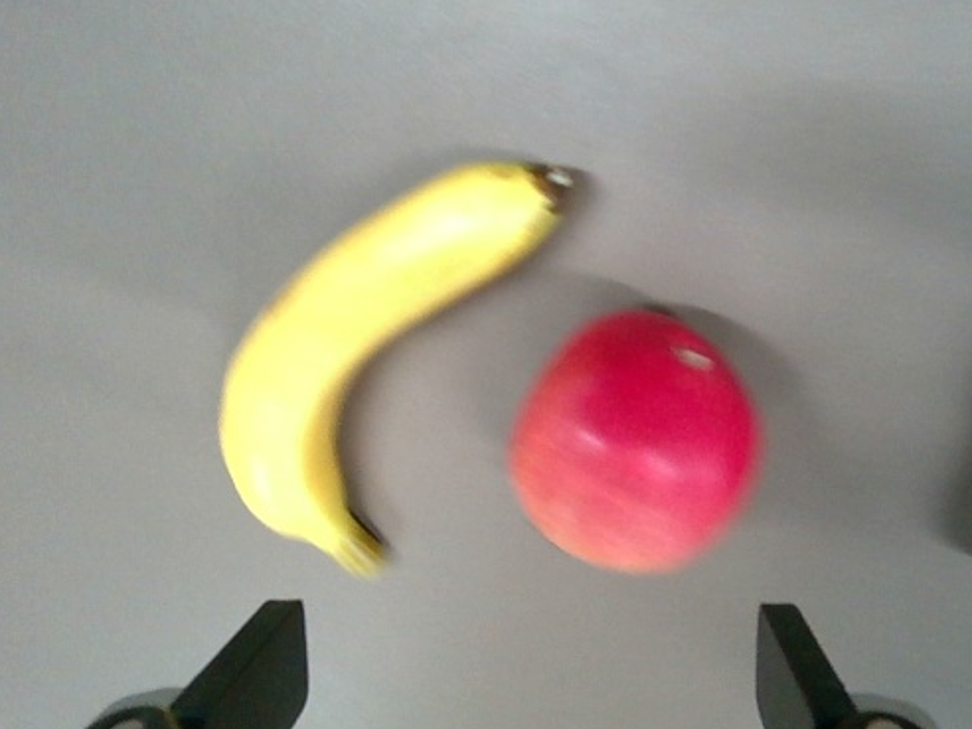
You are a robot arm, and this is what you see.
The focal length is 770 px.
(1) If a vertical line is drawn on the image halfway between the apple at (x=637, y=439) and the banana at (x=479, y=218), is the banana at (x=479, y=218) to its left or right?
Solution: Left.
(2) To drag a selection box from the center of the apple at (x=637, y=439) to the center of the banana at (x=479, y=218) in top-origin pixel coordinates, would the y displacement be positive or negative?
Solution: Negative.
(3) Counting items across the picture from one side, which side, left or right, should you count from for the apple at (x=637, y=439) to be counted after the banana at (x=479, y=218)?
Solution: Left.
